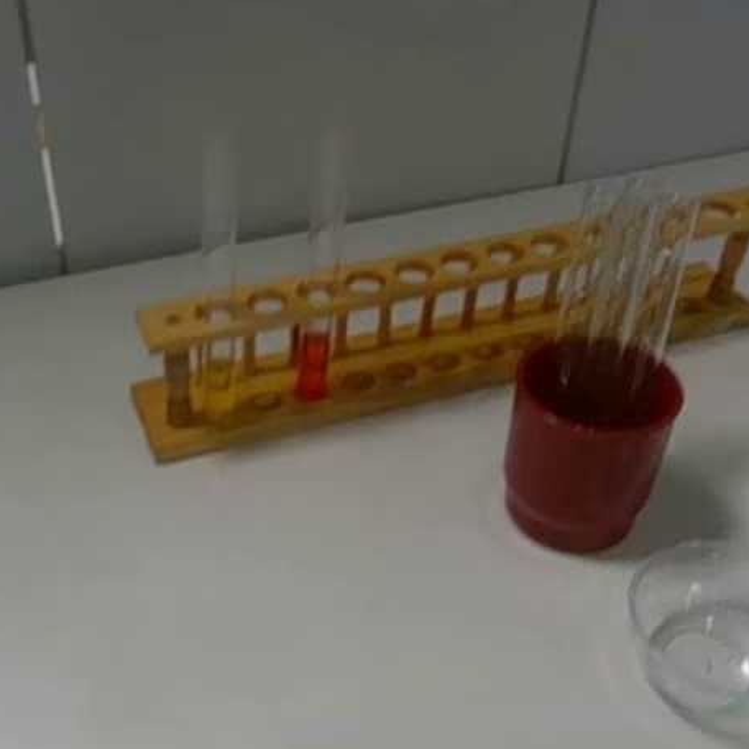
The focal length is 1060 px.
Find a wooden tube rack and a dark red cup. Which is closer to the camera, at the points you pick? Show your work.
Wooden tube rack: pixel (416, 293), depth ≈ 57.9 cm
Dark red cup: pixel (583, 436), depth ≈ 50.1 cm
Comparison: 50.1 < 57.9
Answer: dark red cup
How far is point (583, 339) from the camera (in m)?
0.54
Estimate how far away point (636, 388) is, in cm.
54.1
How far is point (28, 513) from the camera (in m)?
0.57
